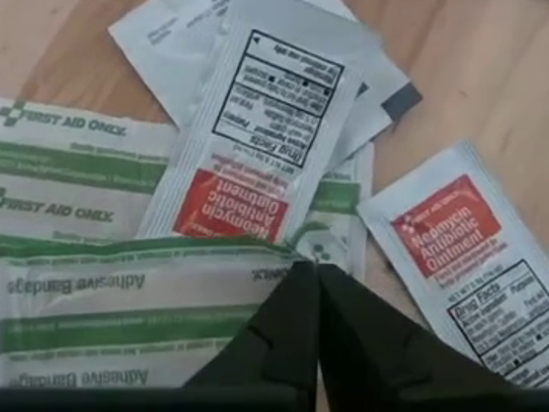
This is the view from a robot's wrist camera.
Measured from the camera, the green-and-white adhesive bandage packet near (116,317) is 4 in away.
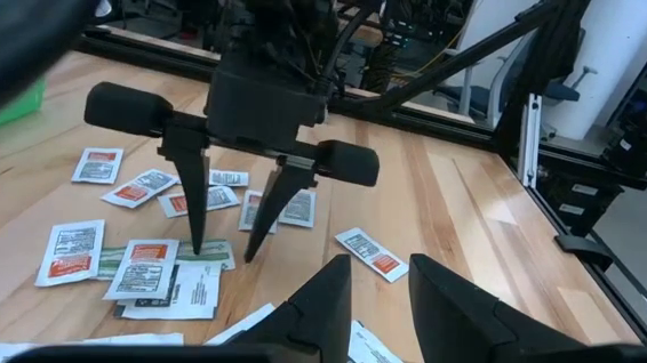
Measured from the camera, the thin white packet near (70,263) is 9 in away.
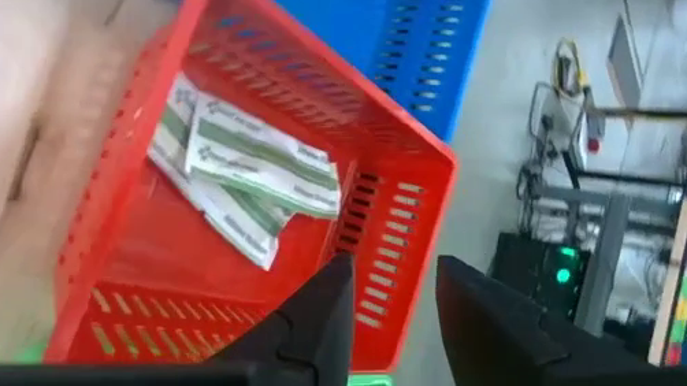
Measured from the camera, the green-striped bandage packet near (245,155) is 7 in away.
